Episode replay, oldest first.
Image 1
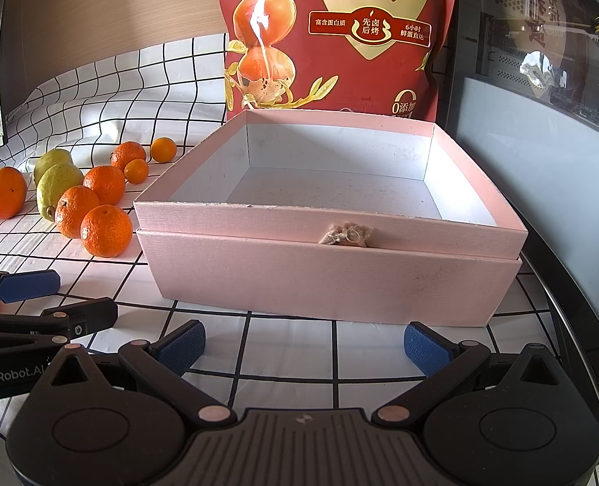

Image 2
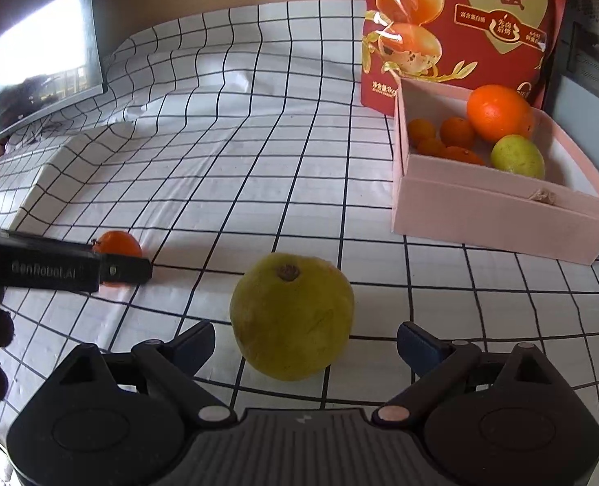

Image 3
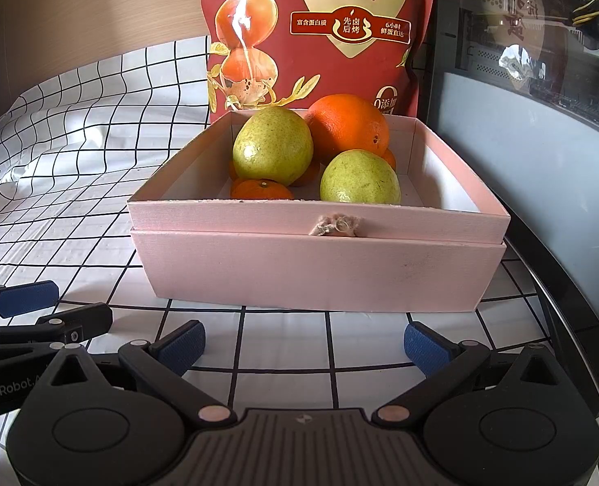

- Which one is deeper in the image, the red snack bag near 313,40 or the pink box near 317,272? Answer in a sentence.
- Comparing the red snack bag near 313,40 and the pink box near 317,272, the more distant object is the red snack bag.
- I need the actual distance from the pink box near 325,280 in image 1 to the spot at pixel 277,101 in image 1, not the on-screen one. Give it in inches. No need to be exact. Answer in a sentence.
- The spot at pixel 277,101 in image 1 lies at a distance from the pink box near 325,280 in image 1 of about 9 inches.
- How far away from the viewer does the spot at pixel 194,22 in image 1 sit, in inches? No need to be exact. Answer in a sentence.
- The distance from the camera to the spot at pixel 194,22 in image 1 is 13 inches.
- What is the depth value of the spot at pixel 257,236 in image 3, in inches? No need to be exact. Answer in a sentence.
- The estimated depth of the spot at pixel 257,236 in image 3 from the camera is 6 inches.
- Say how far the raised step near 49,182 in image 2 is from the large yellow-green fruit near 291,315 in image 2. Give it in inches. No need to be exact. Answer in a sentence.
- distance from the raised step near 49,182 in image 2 to the large yellow-green fruit near 291,315 in image 2 is roughly 16 inches
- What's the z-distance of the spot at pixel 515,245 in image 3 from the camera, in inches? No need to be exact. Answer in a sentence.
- In camera coordinates, the spot at pixel 515,245 in image 3 has a depth of 7 inches.
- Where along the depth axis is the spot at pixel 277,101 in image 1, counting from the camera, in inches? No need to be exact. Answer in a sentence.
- From where the picture was taken, the spot at pixel 277,101 in image 1 is about 12 inches away.
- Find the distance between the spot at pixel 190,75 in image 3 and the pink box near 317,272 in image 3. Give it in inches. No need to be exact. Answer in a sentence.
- The direct distance between the spot at pixel 190,75 in image 3 and the pink box near 317,272 in image 3 works out to 15 inches.
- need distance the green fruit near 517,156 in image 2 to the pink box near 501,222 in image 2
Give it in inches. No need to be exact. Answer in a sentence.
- A straight line from the green fruit near 517,156 in image 2 to the pink box near 501,222 in image 2 would be 3 inches long.
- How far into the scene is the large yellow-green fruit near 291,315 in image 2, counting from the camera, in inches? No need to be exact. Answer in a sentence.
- The camera's distance to the large yellow-green fruit near 291,315 in image 2 comes out to 4 inches.
